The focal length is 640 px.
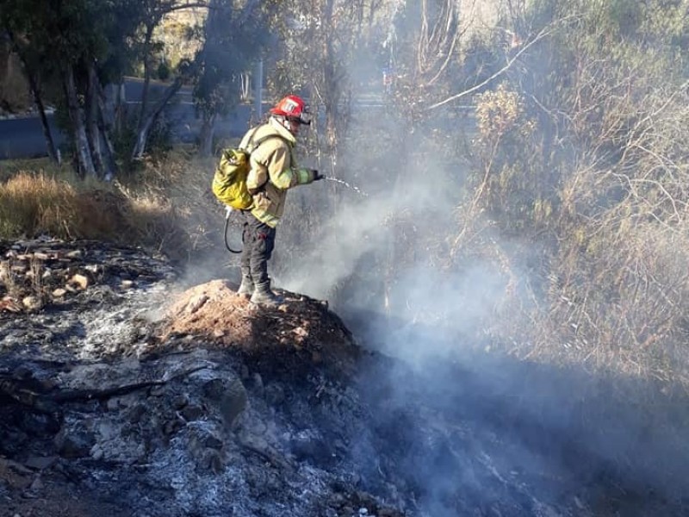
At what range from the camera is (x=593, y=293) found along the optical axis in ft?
25.2

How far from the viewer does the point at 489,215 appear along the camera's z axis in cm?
834

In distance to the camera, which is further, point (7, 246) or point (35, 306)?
point (7, 246)

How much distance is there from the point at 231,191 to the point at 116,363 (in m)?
1.50

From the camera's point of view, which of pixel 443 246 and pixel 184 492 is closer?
pixel 184 492

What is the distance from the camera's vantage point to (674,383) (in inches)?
279

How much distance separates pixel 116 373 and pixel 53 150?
8.16 m

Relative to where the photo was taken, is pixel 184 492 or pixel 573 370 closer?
pixel 184 492

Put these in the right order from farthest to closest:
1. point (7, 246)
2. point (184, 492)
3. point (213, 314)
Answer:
1. point (7, 246)
2. point (213, 314)
3. point (184, 492)

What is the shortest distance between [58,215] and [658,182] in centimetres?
705

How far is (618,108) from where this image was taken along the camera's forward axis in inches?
318

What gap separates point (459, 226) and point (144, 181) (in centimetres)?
460

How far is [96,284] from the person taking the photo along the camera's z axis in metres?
5.92

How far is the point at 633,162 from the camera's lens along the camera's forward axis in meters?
8.19

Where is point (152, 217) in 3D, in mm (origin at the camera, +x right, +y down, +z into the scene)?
(-2339, -497, 7773)

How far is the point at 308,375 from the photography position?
191 inches

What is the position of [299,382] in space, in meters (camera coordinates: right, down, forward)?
(-0.34, 0.92, 4.76)

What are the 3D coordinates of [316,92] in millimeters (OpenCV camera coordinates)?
(-339, -2010, 7754)

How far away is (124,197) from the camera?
8133mm

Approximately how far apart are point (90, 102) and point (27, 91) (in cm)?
1123

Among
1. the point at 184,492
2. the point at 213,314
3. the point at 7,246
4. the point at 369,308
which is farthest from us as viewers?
the point at 369,308

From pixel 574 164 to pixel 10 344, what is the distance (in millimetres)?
6991

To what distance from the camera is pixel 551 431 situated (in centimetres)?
655
